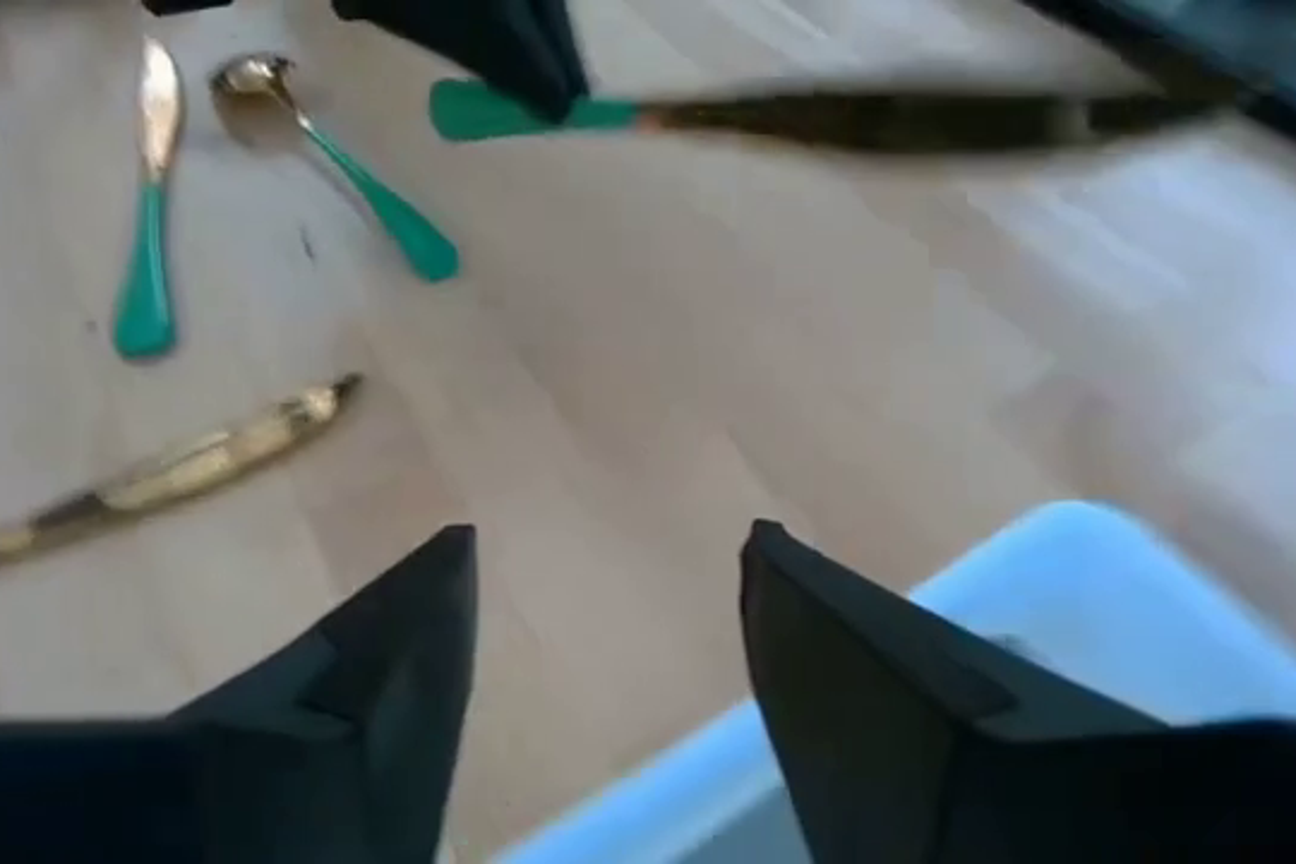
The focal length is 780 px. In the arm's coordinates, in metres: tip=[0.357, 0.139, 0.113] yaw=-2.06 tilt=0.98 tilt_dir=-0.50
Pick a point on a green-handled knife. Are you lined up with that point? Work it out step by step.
Green-handled knife: at (147, 313)
Spot straight below the gripper: (577, 768)
Offset right in the picture ≈ -0.160 m
Offset up in the picture ≈ 0.161 m
Picture right, in the arm's axes = (cos(yaw), sin(yaw)) = (cos(-2.06), sin(-2.06)) = (-0.470, -0.883)
Picture up, in the arm's axes = (-sin(yaw), cos(yaw)) = (0.883, -0.470)
Move = offset right * picture right + offset up * picture up = -0.160 * (-0.470, -0.883) + 0.161 * (0.883, -0.470) = (0.217, 0.066) m
Goal = tip + move = (0.357, 0.139) + (0.217, 0.066) = (0.574, 0.205) m
Length of the move = sqrt(0.217^2 + 0.066^2) = 0.227 m
Lined up (within 0.02 m)? 0.227 >= 0.02, so no
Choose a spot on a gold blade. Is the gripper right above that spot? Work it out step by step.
Gold blade: at (157, 80)
Spot straight below the gripper: (577, 768)
Offset right in the picture ≈ -0.208 m
Offset up in the picture ≈ 0.329 m
Picture right, in the arm's axes = (cos(yaw), sin(yaw)) = (cos(-2.06), sin(-2.06)) = (-0.470, -0.883)
Picture up, in the arm's axes = (-sin(yaw), cos(yaw)) = (0.883, -0.470)
Move = offset right * picture right + offset up * picture up = -0.208 * (-0.470, -0.883) + 0.329 * (0.883, -0.470) = (0.388, 0.029) m
Goal = tip + move = (0.357, 0.139) + (0.388, 0.029) = (0.745, 0.168) m
Length of the move = sqrt(0.388^2 + 0.029^2) = 0.389 m
Lined up (within 0.02 m)? 0.389 >= 0.02, so no
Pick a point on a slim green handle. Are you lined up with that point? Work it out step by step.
Slim green handle: at (474, 116)
Spot straight below the gripper: (577, 768)
Offset right in the picture ≈ -0.033 m
Offset up in the picture ≈ 0.170 m
Picture right, in the arm's axes = (cos(yaw), sin(yaw)) = (cos(-2.06), sin(-2.06)) = (-0.470, -0.883)
Picture up, in the arm's axes = (-sin(yaw), cos(yaw)) = (0.883, -0.470)
Move = offset right * picture right + offset up * picture up = -0.033 * (-0.470, -0.883) + 0.170 * (0.883, -0.470) = (0.166, -0.051) m
Goal = tip + move = (0.357, 0.139) + (0.166, -0.051) = (0.523, 0.088) m
Length of the move = sqrt(0.166^2 + (-0.051)^2) = 0.174 m
Lined up (within 0.02 m)? 0.174 >= 0.02, so no
